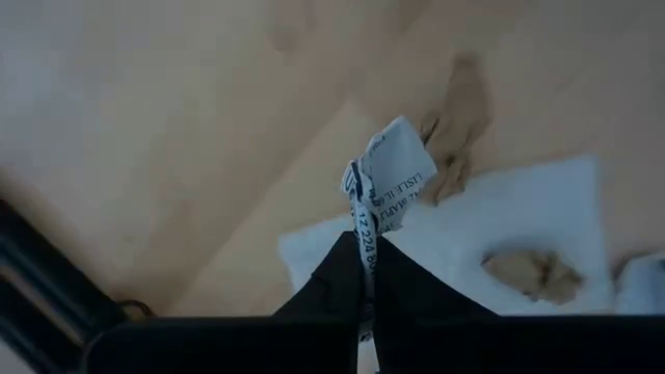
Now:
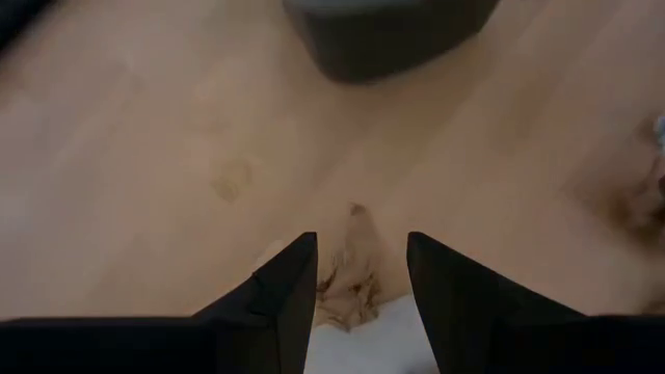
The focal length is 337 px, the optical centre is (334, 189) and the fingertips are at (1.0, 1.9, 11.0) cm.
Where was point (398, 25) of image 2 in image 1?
out of view
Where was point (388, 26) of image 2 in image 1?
out of view
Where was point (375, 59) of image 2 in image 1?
out of view
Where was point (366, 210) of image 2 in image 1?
[474, 65]
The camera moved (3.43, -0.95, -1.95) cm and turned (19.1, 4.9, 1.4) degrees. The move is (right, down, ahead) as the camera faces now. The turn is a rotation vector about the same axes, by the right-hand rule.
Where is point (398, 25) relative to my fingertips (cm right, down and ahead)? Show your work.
In image 1: out of view, so can't triangulate
Depth by eye ≈ 18.6 cm
Right of the camera ≈ 3.6 cm
Down from the camera ≈ -9.2 cm
Offset = (right, down, depth) - fingertips = (3.6, -9.2, 18.6) - (1.0, 1.9, 11.0) = (2.6, -11.1, 7.6) cm
If I closed now, would that point be between the fingertips? no
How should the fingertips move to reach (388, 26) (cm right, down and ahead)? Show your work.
In image 1: out of view, so can't triangulate
Depth by eye ≈ 18.6 cm
Right of the camera = (x - centre x) × depth / focal length = (388 - 334) × 18.6 / 337 = 3.0 cm
Down from the camera = (y - centre y) × depth / focal length = (26 - 189) × 18.6 / 337 = -9.0 cm
Offset = (right, down, depth) - fingertips = (3.0, -9.0, 18.6) - (1.0, 1.9, 11.0) = (2.0, -10.9, 7.6) cm
If I closed now, would that point be between the fingertips? no
